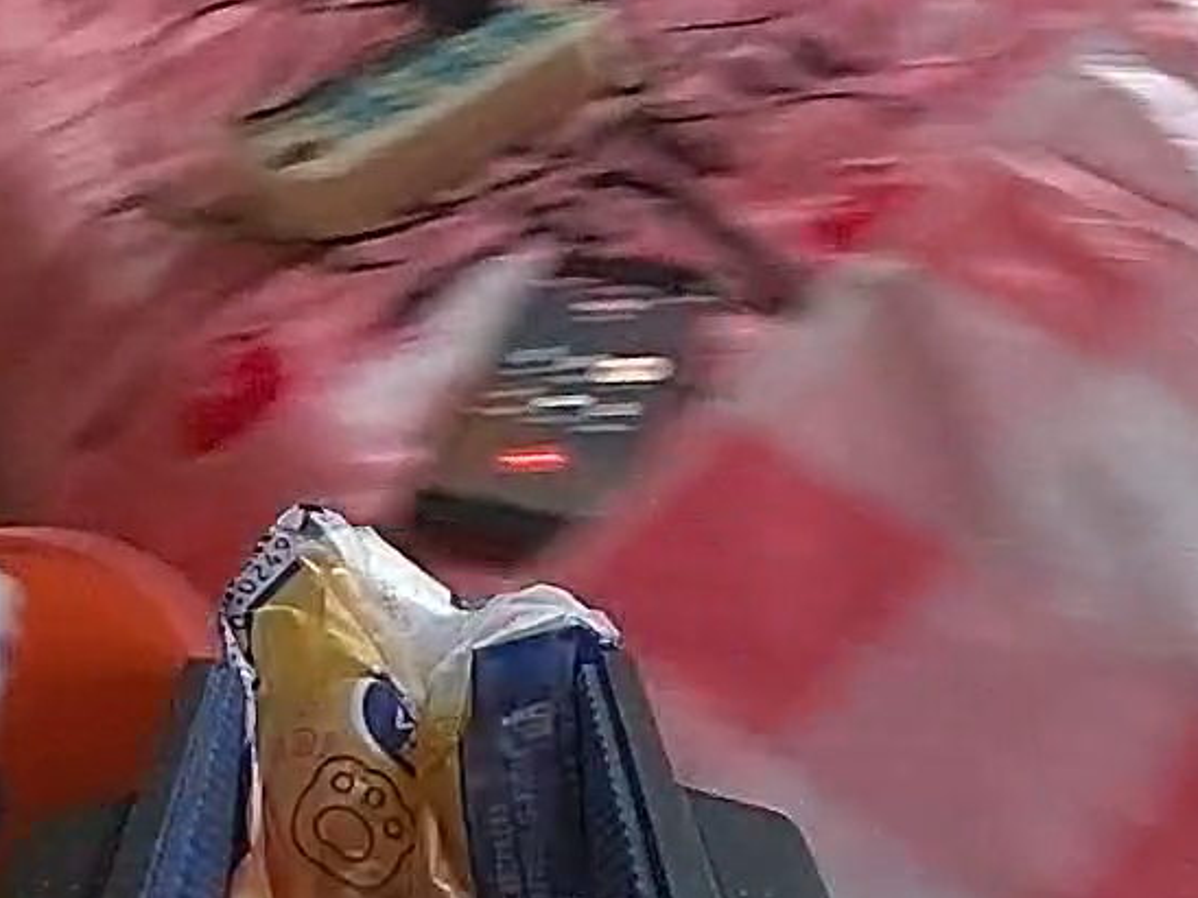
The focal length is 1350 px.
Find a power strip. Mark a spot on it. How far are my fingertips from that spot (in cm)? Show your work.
Where the fingertips would meet: pixel (438, 737), depth ≈ 12.9 cm
Power strip: pixel (372, 143), depth ≈ 53.6 cm
Ahead = object depth − fingertip depth = 53.6 − 12.9 = 40.7 cm
Right of the fingertips ≈ -2.3 cm
Down from the fingertips ≈ -12.6 cm
Distance = √(ahead² + right² + down²) = √(40.7² + (-2.3)² + (-12.6)²) = 42.7 cm
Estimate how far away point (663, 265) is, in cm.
46.8
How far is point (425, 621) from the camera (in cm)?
11.9
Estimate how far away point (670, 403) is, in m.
0.41
